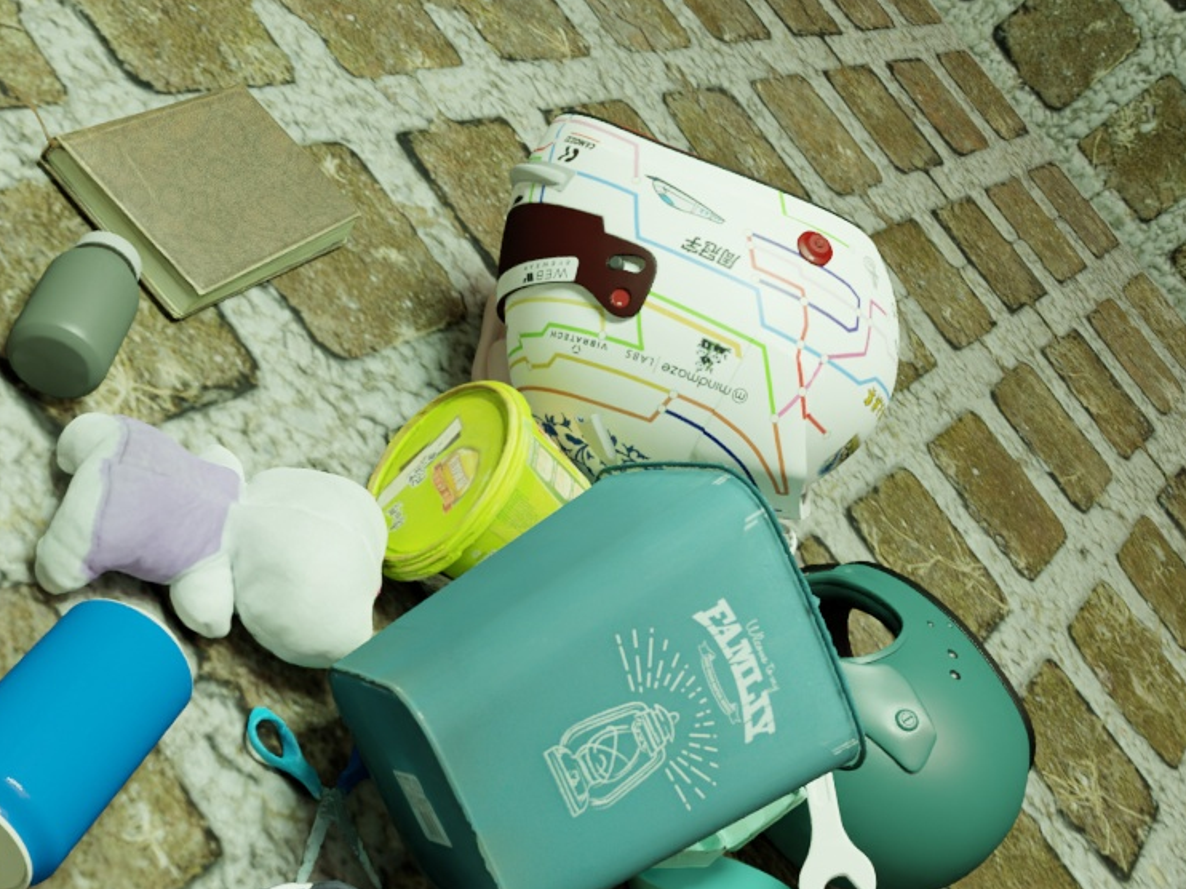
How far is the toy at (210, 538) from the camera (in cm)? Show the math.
Opposite edges: (59, 503), (379, 592)
Real size ≈ 19.4 cm
Size in the image = √((379 - 59)² + (592 - 503)²) = 332 px
Focal length ≈ 1470 px
Distance from the camera = focal length × real size / size in the image = 1470 × 19.4 / 332 = 85.9 cm
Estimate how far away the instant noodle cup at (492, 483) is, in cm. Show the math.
Opposite edges: (384, 574), (562, 451)
Real size ≈ 14.3 cm
Size in the image = √((562 - 384)² + (574 - 451)²) = 216 px
Distance from the camera = focal length × real size / size in the image = 1470 × 14.3 / 216 = 97.3 cm
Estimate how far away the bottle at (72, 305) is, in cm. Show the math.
Opposite edges: (122, 238), (36, 391)
Real size ≈ 10.6 cm
Size in the image = √((122 - 36)² + (391 - 238)²) = 176 px
Distance from the camera = focal length × real size / size in the image = 1470 × 10.6 / 176 = 88.5 cm
